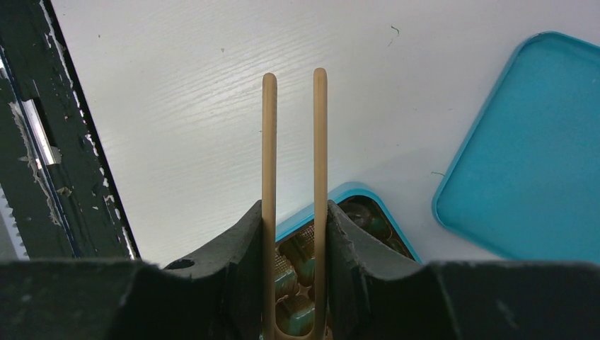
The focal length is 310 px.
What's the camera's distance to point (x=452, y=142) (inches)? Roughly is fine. 11 in
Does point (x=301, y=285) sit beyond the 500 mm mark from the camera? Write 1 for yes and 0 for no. 0
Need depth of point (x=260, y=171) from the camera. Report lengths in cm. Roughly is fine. 30 cm
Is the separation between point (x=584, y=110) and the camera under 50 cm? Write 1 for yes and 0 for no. 1
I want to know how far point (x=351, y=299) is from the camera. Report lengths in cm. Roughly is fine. 7 cm
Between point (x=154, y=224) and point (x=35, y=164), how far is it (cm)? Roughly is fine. 14 cm
